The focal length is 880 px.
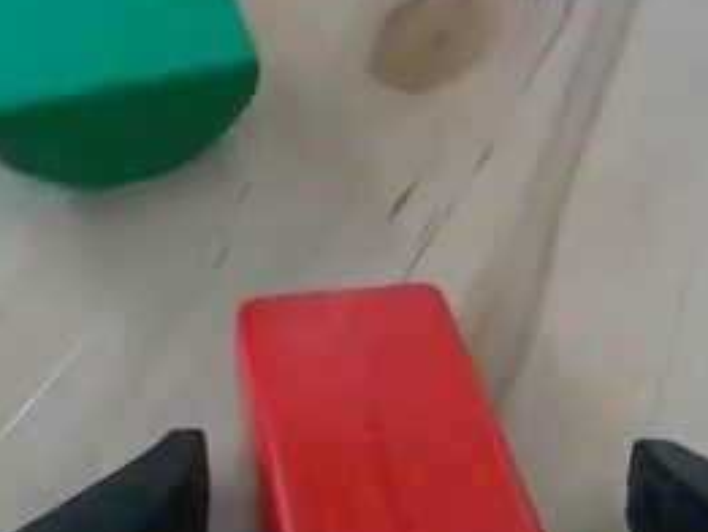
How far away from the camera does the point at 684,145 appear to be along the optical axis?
0.131m

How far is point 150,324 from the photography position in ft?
0.358

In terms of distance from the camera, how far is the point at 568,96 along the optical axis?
132mm

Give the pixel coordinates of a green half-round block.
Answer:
(96,44)

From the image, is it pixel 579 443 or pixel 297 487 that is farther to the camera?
pixel 579 443

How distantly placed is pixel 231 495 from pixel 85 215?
41 mm

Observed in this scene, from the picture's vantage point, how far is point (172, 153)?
4.57 inches

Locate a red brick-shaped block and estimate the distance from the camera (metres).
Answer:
[408,525], 0.085 metres

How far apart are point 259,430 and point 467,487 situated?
2.3 cm

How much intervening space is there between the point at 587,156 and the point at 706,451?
45 millimetres

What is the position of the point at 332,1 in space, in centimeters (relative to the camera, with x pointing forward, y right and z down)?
(13.5, -0.3, -4.0)

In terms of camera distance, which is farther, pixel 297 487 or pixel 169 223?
pixel 169 223

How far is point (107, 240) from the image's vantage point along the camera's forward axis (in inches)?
4.46

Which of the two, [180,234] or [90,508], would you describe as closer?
[90,508]

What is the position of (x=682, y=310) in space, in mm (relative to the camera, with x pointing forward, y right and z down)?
(118, 44, 6)

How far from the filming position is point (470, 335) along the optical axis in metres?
0.113

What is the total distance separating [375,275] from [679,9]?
0.230 feet

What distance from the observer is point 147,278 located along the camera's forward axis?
0.112 meters

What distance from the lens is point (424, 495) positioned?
0.287 ft
